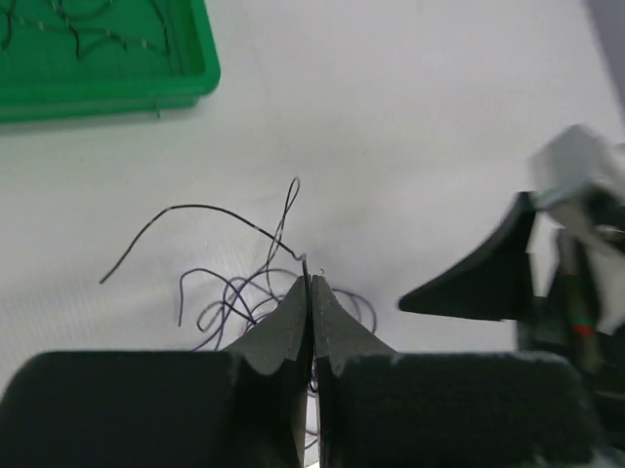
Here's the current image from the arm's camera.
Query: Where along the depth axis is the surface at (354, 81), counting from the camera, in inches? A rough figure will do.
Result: About 16 in from the camera.
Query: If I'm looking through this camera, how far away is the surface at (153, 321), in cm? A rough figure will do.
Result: Depth: 31 cm.
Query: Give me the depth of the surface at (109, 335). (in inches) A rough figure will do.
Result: Maybe 12 in.
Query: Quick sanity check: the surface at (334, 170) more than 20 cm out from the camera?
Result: yes
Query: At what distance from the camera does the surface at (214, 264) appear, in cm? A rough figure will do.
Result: Estimated at 33 cm.
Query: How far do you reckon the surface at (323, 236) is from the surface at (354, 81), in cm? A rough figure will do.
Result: Roughly 17 cm.
